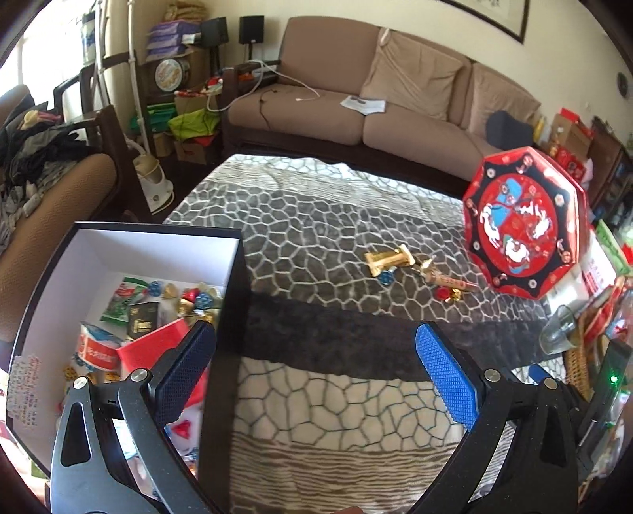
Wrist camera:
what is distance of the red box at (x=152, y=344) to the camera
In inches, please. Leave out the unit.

7.1

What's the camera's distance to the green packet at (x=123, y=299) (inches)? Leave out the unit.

10.8

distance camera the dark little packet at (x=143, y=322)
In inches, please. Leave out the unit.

9.8

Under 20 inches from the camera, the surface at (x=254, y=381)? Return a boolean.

True

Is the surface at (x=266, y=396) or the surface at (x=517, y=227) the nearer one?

surface at (x=266, y=396)

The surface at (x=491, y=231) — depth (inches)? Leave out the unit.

14.6

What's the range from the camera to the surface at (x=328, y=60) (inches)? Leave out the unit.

43.2

